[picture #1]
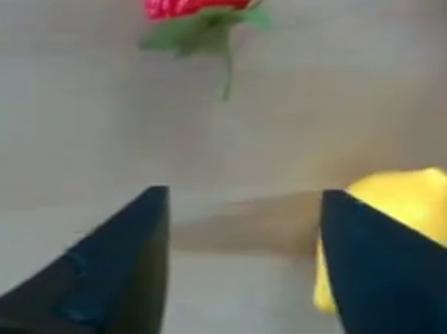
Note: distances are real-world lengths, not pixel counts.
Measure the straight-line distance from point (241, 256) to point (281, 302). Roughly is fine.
3 centimeters.

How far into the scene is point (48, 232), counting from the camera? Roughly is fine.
19 centimeters.

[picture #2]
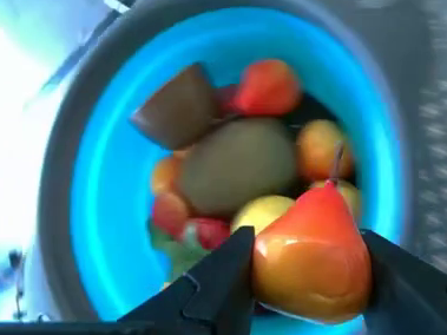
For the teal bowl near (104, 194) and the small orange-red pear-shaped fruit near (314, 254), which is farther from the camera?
The teal bowl.

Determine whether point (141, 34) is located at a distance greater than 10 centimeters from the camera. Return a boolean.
True

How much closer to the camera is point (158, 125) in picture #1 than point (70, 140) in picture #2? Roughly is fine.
5 centimeters.

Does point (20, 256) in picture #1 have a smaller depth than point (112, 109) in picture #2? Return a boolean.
True

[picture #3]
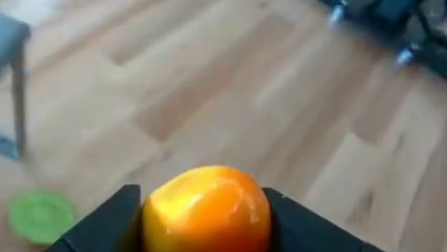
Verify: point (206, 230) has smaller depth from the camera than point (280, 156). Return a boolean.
True

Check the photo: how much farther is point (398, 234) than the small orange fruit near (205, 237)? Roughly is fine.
34 centimeters.

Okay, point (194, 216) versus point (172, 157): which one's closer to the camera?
Point (194, 216).

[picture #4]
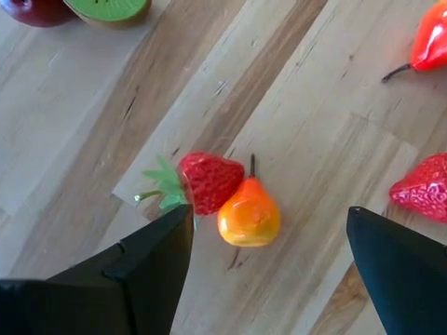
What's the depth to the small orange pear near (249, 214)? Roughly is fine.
14 centimeters.

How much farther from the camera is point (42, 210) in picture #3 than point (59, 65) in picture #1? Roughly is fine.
12 centimeters.

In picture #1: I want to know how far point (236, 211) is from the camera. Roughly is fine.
20 centimeters.

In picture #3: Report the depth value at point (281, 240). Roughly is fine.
9 centimeters.

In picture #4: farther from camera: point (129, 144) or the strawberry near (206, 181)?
Point (129, 144).

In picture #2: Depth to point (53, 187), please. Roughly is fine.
22 centimeters.

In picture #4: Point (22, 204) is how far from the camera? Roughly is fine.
19 centimeters.

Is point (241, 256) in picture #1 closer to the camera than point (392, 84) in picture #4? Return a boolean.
False

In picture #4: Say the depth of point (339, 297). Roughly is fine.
15 centimeters.

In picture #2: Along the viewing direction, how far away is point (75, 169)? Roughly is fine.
23 centimeters.

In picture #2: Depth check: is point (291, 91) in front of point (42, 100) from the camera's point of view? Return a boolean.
True

